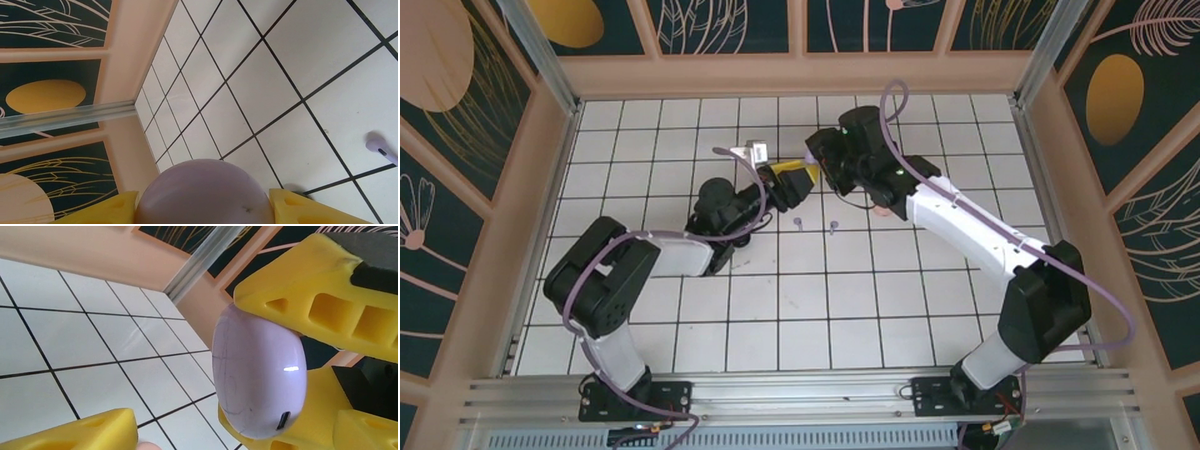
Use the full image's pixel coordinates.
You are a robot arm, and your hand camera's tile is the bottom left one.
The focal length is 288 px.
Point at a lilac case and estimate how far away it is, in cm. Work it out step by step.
Location: (258, 374)
Edge pixels: (259, 317), (259, 438)
Size in the image = 438 - 317 = 121 px
Physical size ≈ 3.8 cm
Depth = focal length * physical size / size in the image = 288 * 3.8 / 121 = 9.0 cm
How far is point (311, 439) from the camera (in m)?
0.106
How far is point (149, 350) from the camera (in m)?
0.496
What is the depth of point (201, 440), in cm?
41.9
